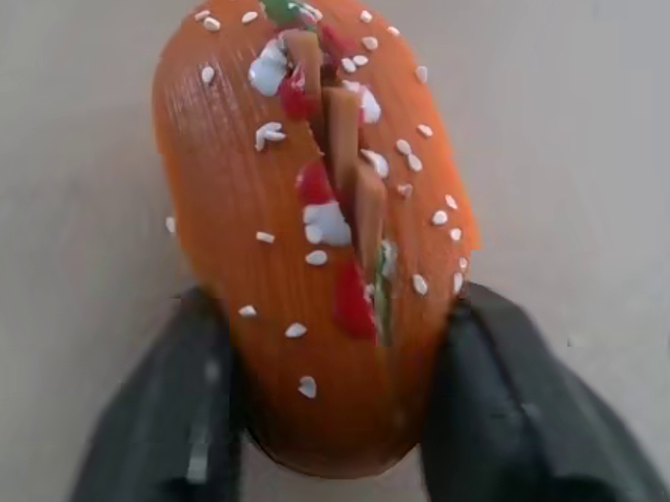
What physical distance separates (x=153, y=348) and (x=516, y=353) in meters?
0.042

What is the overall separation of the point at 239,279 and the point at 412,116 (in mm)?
34

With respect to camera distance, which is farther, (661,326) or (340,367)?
(661,326)

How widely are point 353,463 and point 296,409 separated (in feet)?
0.035

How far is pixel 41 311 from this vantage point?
101 mm

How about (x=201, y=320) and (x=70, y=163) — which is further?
(x=70, y=163)

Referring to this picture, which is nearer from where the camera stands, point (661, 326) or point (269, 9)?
point (269, 9)

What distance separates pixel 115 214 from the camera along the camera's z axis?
0.109 m

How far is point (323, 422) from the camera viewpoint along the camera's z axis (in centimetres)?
7.3

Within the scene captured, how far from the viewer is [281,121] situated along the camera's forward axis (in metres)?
0.076

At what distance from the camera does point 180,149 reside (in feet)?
0.266

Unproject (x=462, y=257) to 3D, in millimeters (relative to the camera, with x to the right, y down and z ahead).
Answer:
(17, 1, 80)

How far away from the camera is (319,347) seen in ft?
0.233

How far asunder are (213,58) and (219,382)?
0.148ft

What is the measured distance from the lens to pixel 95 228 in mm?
108

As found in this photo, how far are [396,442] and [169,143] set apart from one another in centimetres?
5.1

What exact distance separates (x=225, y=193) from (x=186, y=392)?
0.085 feet

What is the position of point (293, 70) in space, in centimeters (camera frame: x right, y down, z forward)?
(-0.6, -2.4, 7.9)

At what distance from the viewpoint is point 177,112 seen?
0.269ft

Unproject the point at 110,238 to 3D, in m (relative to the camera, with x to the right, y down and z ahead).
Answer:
(-0.042, -0.002, 0.107)

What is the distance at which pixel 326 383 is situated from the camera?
0.071 m
